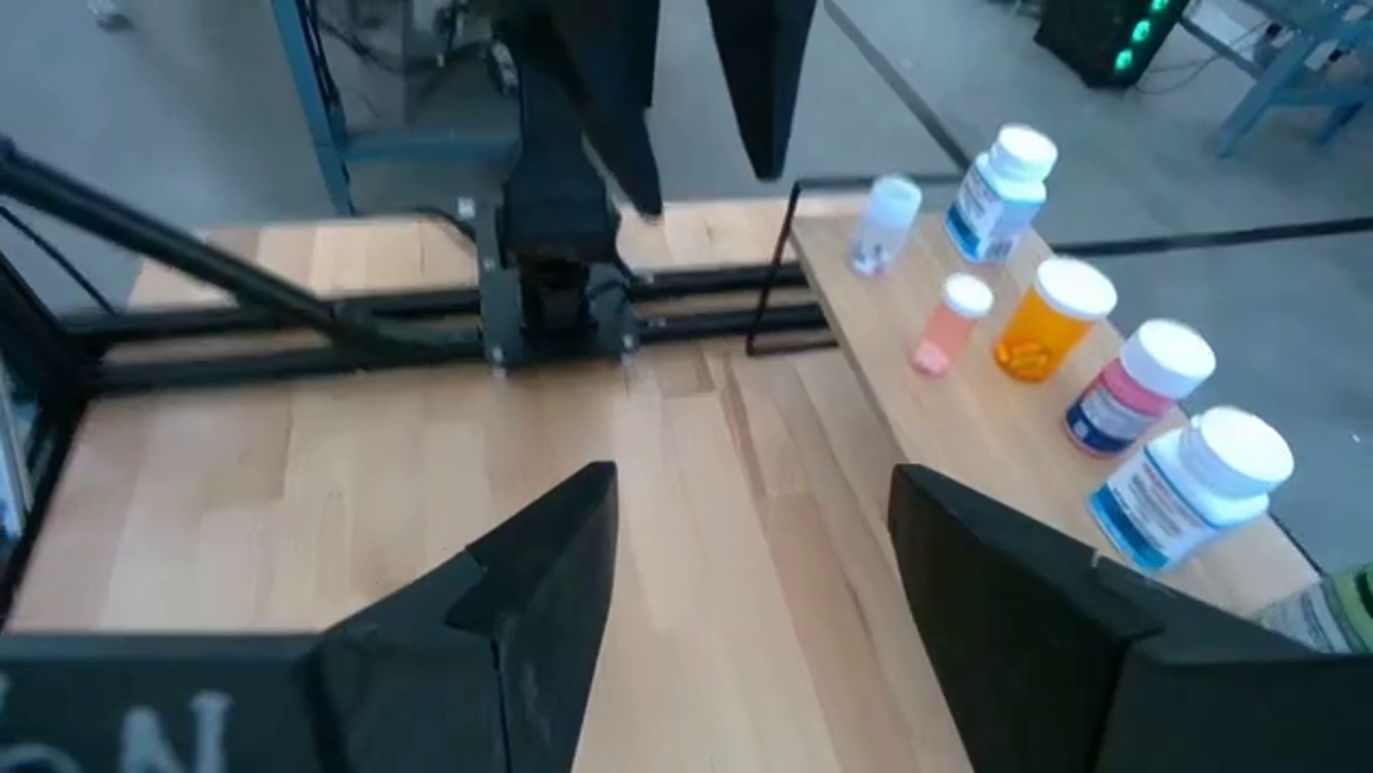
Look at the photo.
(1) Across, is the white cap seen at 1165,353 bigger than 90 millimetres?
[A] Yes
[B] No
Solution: B
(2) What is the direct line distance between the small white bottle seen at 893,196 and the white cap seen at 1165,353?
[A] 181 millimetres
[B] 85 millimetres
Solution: A
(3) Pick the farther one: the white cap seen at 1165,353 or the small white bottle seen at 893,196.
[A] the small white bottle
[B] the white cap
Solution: A
